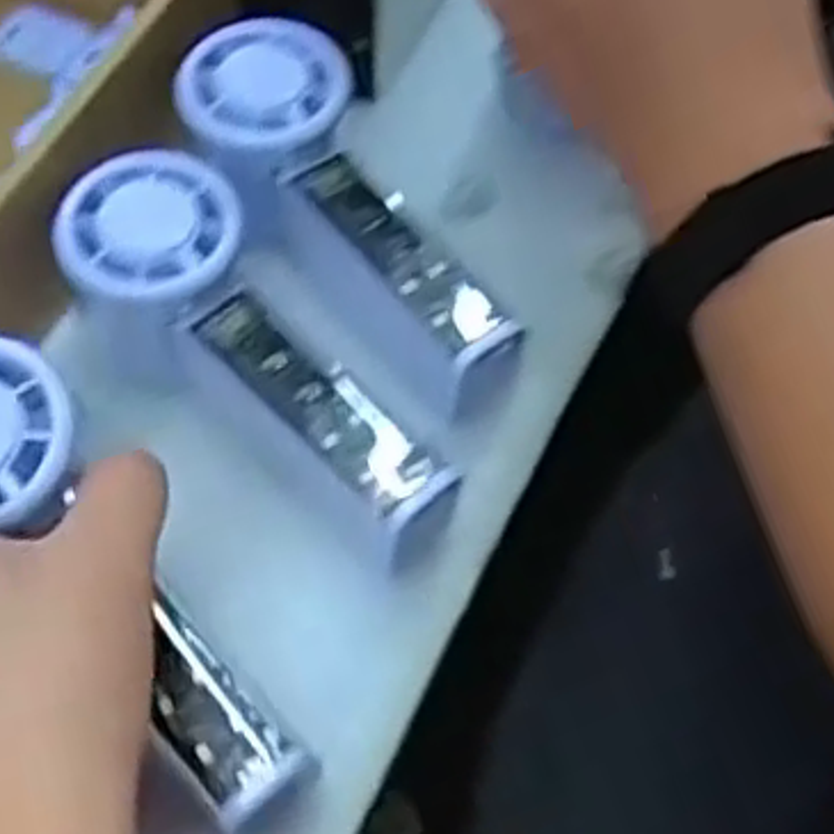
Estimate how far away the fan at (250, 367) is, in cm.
43.2
